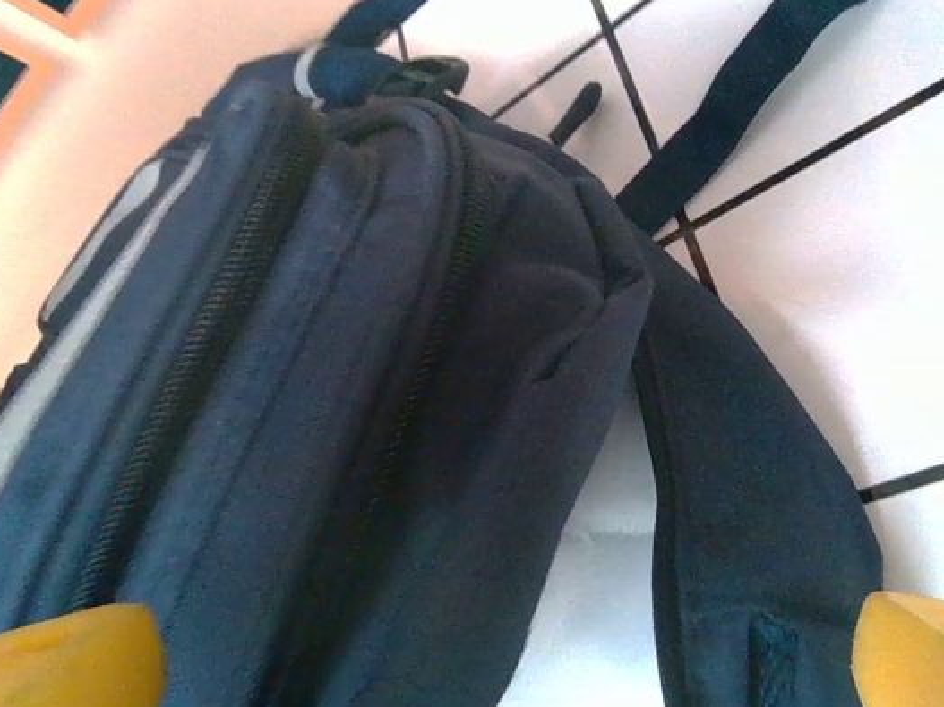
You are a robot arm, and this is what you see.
- How much reach is still needed along the approach axis to get level with the zipper at (267,217)? Roughly is fine.
- 7 cm
- In its own camera frame, must the tool tip rise or drop to point straight at the zipper at (267,217)?
- up
- Going 3 cm along the direction the fingers point: short of the bag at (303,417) still?
- yes
- Is the bag sitting left or right of the fingertips?
- left
- Can you see if the zipper at (267,217) is left of the fingertips?
- yes
